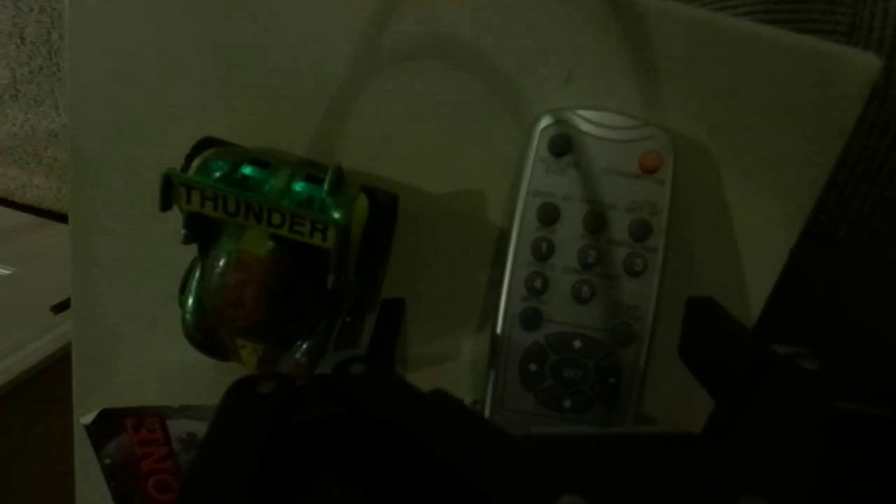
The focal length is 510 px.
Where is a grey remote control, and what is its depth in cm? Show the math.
Pixel: (579, 288)
Edge pixels: (506, 263), (658, 287)
Size in the image = sqrt((658 - 506)**2 + (287 - 263)**2) = 154 px
True size ~ 4.6 cm
Distance = focal length * true size / size in the image = 510 * 4.6 / 154 = 15.2 cm
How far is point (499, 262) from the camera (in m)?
0.183
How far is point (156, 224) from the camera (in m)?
0.192
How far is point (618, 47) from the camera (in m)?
0.157
